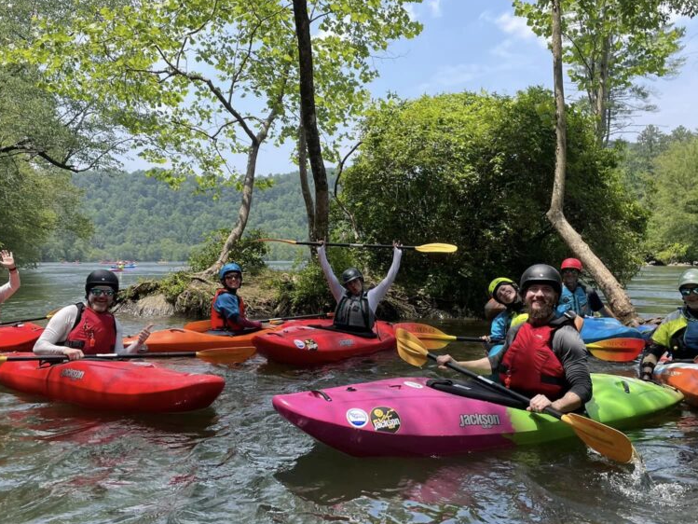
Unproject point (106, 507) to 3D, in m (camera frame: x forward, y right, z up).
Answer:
(3.48, -1.41, -1.43)

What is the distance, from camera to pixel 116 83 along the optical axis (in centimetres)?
1215

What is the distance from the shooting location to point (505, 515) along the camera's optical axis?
134 inches

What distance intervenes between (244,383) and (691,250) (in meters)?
35.8

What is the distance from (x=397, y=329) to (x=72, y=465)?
11.2 ft

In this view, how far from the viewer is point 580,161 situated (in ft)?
38.3

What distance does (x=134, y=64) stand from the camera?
1191cm

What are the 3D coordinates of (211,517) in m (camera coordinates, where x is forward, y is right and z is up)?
(3.35, -0.77, -1.44)

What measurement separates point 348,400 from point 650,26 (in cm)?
879

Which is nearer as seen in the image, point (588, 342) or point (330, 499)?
point (330, 499)

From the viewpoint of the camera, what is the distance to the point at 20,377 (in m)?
6.14

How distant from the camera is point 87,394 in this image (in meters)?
5.44

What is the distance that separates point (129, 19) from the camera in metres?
11.5

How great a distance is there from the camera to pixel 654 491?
3776 mm

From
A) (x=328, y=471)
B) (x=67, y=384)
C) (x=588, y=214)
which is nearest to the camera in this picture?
(x=328, y=471)

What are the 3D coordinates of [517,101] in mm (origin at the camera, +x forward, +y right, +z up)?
(11747, 3322, 3157)

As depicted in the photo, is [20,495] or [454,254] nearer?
[20,495]

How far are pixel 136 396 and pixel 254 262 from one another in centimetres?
884

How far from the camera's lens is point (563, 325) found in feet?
14.4

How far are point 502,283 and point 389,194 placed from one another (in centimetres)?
629

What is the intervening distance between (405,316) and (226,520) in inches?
356

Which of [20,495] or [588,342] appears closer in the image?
[20,495]

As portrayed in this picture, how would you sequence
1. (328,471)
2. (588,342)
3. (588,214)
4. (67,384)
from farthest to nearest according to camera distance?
1. (588,214)
2. (588,342)
3. (67,384)
4. (328,471)
